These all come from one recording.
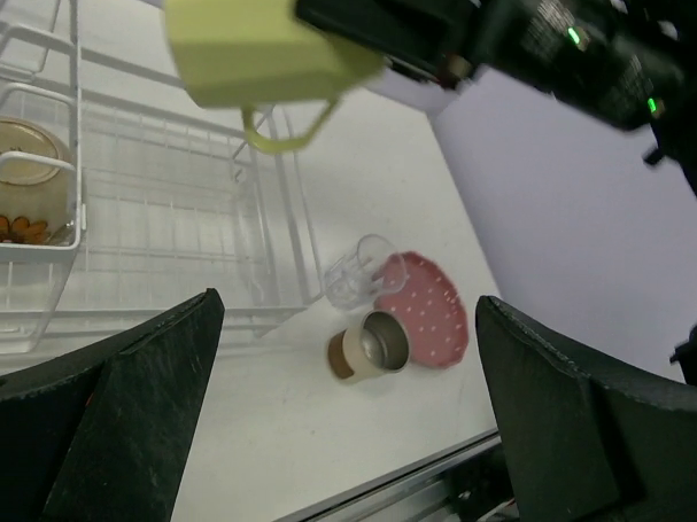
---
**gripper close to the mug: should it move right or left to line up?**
Left.

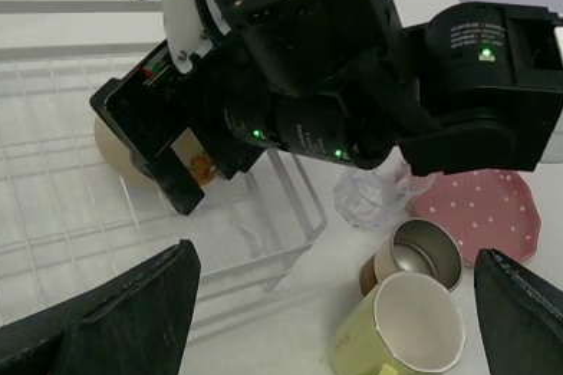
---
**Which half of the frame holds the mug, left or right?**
Right.

